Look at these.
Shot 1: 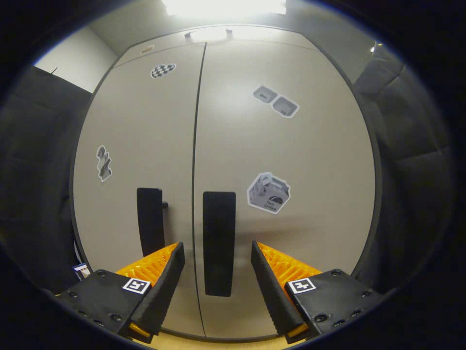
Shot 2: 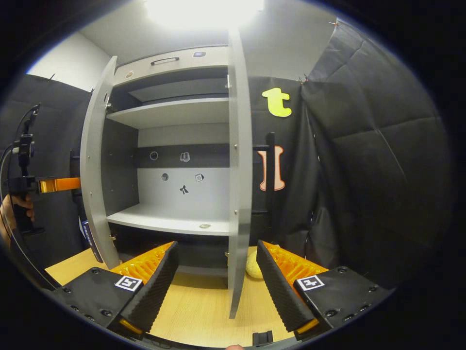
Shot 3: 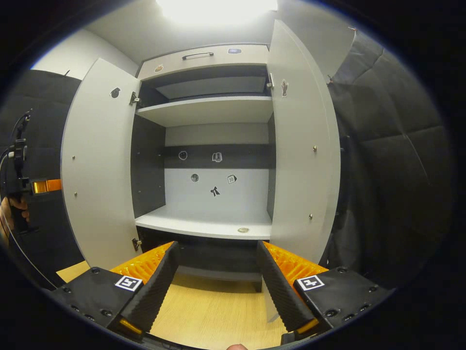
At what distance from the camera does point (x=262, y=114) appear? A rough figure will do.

The camera sees point (x=262, y=114) at a depth of 55cm.

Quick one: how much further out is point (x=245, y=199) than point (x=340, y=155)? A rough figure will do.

Taking point (x=340, y=155) as the reference, point (x=245, y=199) is farther away by 59cm.

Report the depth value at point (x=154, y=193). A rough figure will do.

Point (x=154, y=193) appears at a camera distance of 64cm.

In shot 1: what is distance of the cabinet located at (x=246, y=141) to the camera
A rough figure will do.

Seen from the camera, the cabinet located at (x=246, y=141) lies at a depth of 17cm.

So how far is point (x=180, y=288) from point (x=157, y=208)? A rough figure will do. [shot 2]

The 3D distance between point (x=180, y=288) and point (x=157, y=208) comes to 45cm.

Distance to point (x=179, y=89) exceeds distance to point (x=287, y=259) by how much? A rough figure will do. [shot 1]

The distance from the camera to point (x=179, y=89) exceeds that to point (x=287, y=259) by 8cm.

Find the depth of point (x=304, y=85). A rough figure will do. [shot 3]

From the look of it, point (x=304, y=85) is 18cm from the camera.

